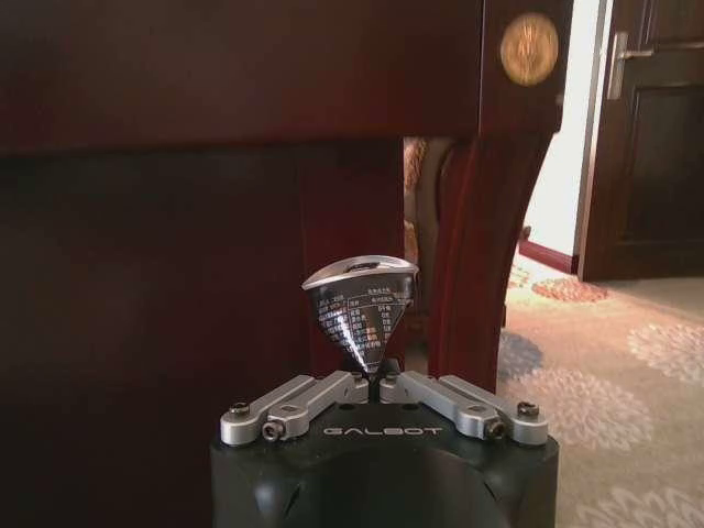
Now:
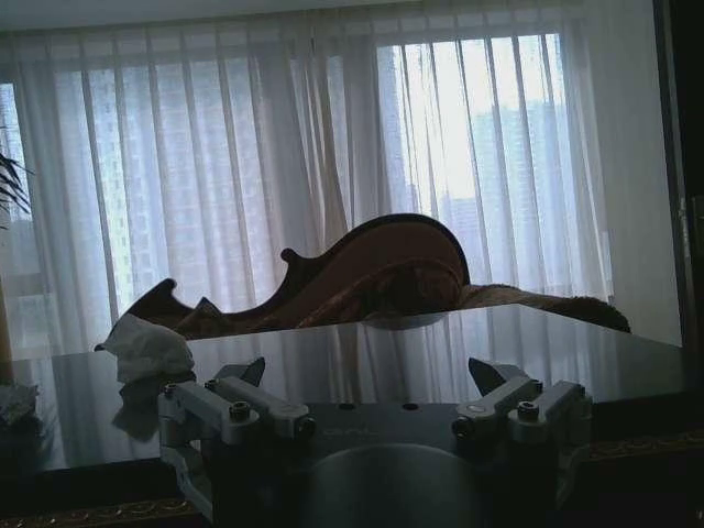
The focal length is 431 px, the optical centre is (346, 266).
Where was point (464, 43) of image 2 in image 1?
out of view
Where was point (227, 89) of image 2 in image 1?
out of view
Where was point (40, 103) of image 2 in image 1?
out of view
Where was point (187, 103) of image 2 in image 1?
out of view
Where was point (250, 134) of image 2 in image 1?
out of view
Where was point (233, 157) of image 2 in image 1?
out of view
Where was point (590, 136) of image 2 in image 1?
out of view
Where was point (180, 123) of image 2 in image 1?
out of view
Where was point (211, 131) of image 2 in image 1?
out of view
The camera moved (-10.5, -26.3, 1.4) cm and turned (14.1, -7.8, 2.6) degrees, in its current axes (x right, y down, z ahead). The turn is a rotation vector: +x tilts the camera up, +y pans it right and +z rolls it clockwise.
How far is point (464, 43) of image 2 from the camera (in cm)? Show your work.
Same point in image 1: out of view, so can't triangulate
Depth by eye: about 257.5 cm
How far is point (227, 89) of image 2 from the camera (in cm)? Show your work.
Same point in image 1: out of view, so can't triangulate
Depth by eye: about 248.7 cm
